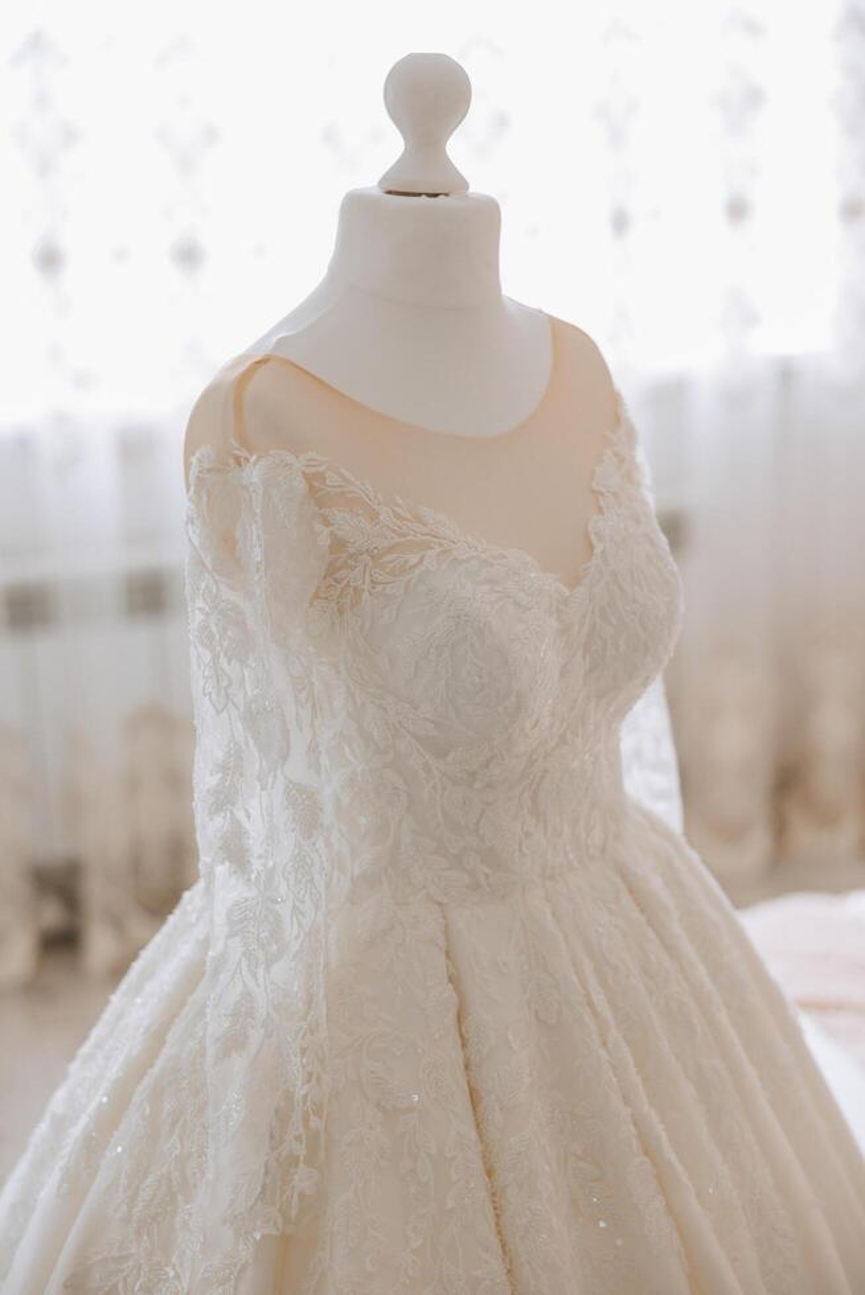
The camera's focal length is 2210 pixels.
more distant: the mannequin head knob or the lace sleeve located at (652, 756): The lace sleeve.
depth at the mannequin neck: 5.1 ft.
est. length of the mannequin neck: 0.4 ft.
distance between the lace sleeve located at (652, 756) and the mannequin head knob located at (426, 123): 1.8 ft.
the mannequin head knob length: 0.3 ft.
